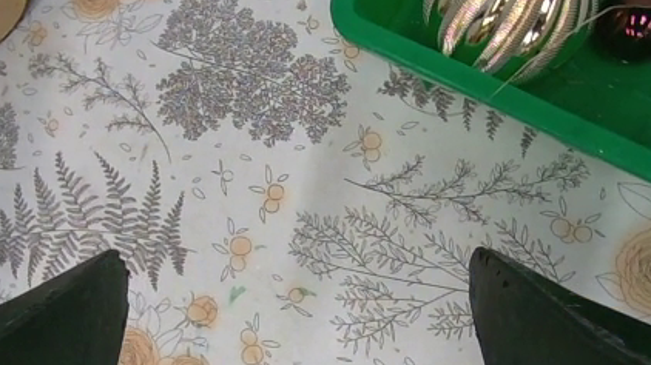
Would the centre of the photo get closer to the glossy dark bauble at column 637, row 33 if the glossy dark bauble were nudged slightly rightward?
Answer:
no
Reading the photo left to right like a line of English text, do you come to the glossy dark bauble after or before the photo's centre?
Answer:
after
